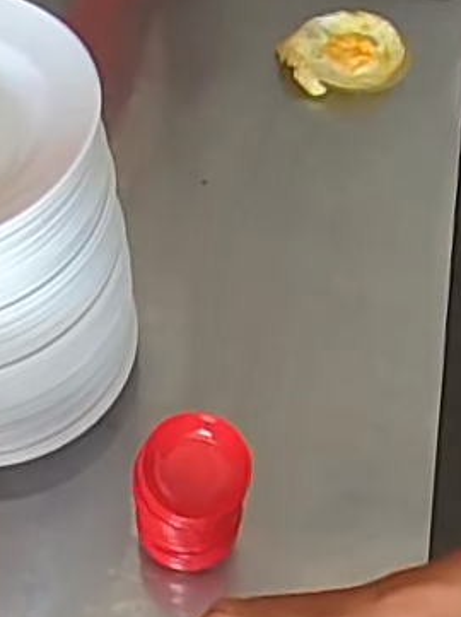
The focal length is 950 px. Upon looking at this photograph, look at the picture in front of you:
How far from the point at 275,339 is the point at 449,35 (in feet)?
1.34

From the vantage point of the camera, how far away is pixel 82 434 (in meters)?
0.73

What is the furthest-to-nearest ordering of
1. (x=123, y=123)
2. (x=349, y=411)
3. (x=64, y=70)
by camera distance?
(x=349, y=411)
(x=123, y=123)
(x=64, y=70)

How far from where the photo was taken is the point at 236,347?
3.232ft

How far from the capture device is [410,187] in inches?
40.98

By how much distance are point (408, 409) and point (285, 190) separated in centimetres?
26.4

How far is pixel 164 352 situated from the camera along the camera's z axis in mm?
948

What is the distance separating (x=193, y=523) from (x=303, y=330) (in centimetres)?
42.3

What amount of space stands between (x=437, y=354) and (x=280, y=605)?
589 mm

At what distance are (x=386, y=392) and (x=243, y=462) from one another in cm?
43.6

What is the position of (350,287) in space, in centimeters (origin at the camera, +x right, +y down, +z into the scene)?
(12.5, -2.3, 101.3)

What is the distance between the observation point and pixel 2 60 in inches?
22.77

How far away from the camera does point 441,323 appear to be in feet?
3.43

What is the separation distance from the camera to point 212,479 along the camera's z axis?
61.9 centimetres

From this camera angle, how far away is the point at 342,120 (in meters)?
1.04

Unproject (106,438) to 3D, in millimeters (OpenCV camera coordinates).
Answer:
(-98, 101, 752)

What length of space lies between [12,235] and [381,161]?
0.62 metres

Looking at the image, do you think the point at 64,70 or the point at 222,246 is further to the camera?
the point at 222,246

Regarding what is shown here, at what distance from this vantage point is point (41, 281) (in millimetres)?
545

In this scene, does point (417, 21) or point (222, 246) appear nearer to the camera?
point (222, 246)

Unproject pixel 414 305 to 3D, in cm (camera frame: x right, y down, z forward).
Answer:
(19.3, -0.6, 103.6)

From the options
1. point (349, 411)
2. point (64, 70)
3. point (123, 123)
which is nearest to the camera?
point (64, 70)
